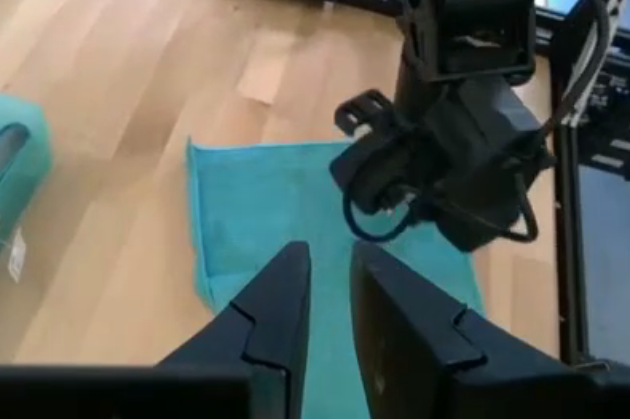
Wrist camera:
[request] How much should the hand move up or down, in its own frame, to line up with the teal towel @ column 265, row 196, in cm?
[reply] 14.0 cm down.
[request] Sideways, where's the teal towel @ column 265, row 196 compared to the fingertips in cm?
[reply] 3.2 cm left.
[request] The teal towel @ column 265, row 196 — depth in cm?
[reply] Approx. 52.7 cm.
